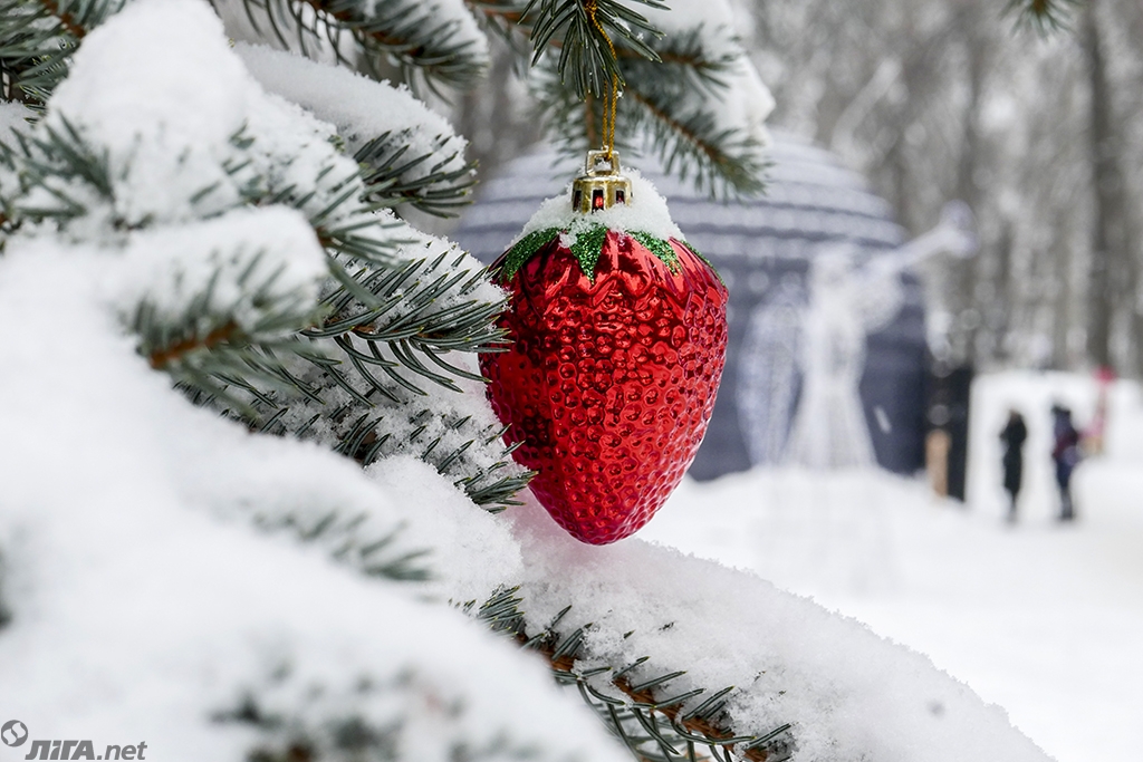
Size comparison between the white snow cap on ornament at [613, 219] and the strawberry christmas ornament at [605, 353], please. Which is bigger? -> The strawberry christmas ornament is larger.
Does the strawberry christmas ornament at [605, 353] measure wider than 100mm across? -> no
Using depth, how far is the strawberry christmas ornament at [605, 353] from the white snow cap on ornament at [613, 219]? In millimetres, please. No need to be exact. -> Just about 38mm.
Give the depth of the strawberry christmas ornament at [605, 353] relative to the camera. In millimetres, please. No need to be exact. -> I'd say 391mm.
